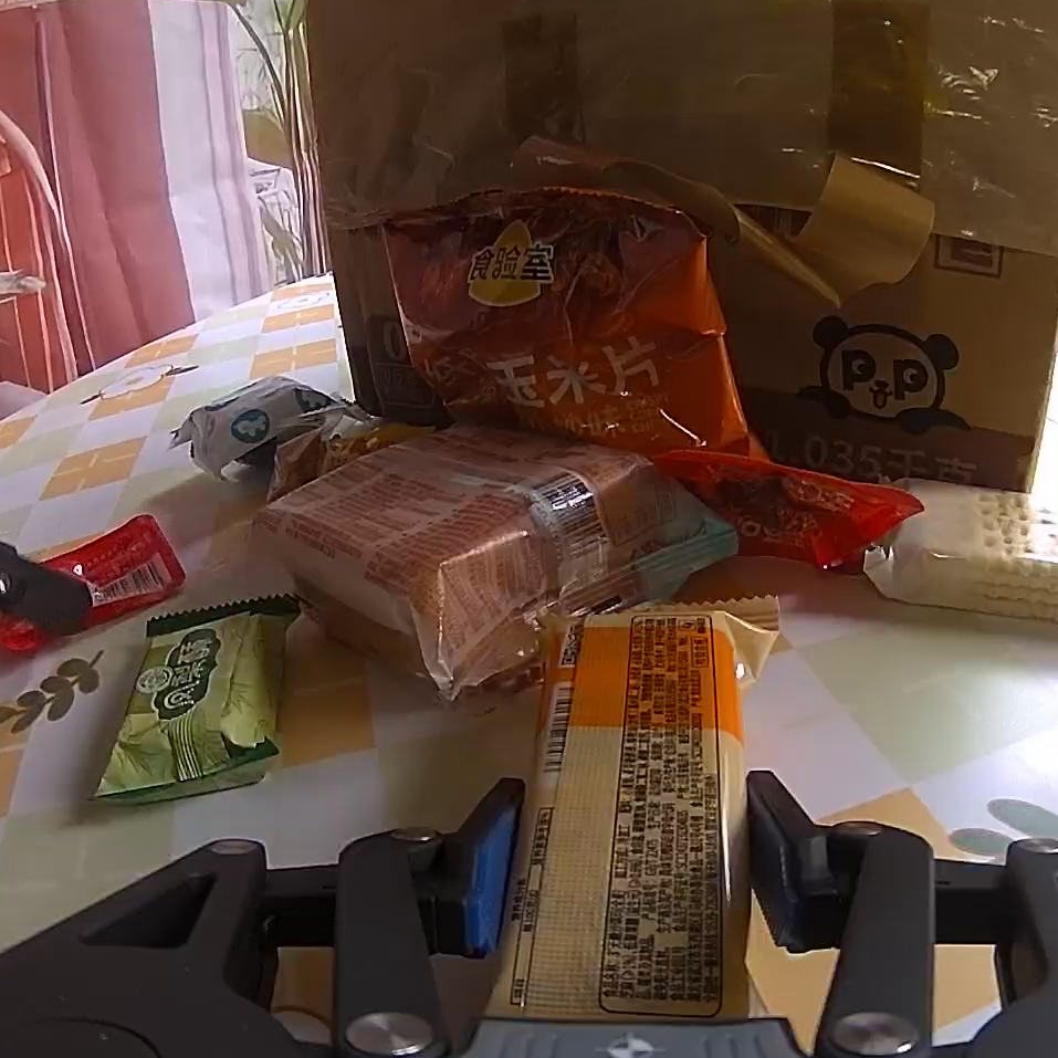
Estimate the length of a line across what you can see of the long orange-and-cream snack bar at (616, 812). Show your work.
Real span: about 3.0 cm
Endpoints: (537, 807), (744, 821)
Span in pixels = sqrt((744 - 537)^2 + (821 - 807)^2) = 207 px
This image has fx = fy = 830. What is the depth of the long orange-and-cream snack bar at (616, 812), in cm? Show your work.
Depth = focal length * real span / span in pixels = 830 * 3.0 / 207 = 12.0 cm
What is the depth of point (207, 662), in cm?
19.6
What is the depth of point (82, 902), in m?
0.15
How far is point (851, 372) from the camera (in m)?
0.25
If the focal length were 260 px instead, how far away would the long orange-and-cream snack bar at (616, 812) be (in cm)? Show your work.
Depth = focal length * real span / span in pixels = 260 * 3.0 / 207 = 3.8 cm
